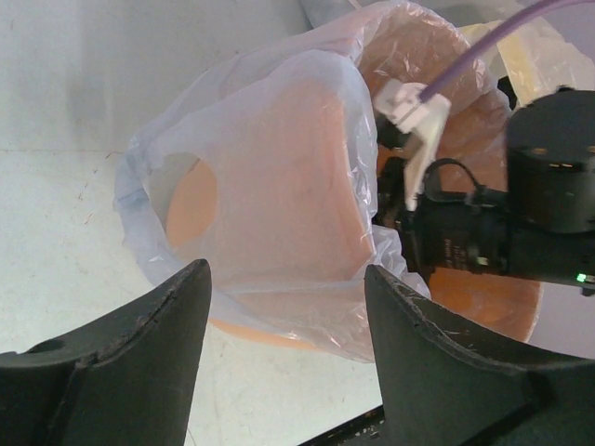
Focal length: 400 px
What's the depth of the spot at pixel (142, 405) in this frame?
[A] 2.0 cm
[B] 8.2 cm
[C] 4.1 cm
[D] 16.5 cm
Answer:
[B] 8.2 cm
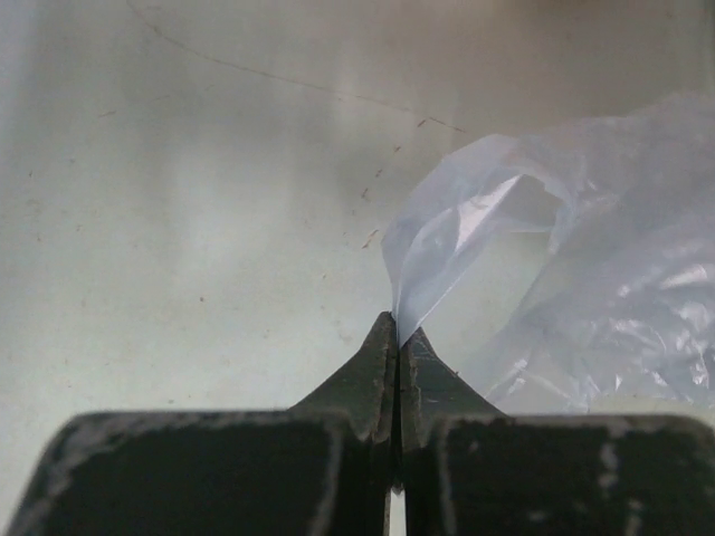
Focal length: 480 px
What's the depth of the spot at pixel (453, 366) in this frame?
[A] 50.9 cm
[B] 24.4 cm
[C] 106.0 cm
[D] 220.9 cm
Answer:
[B] 24.4 cm
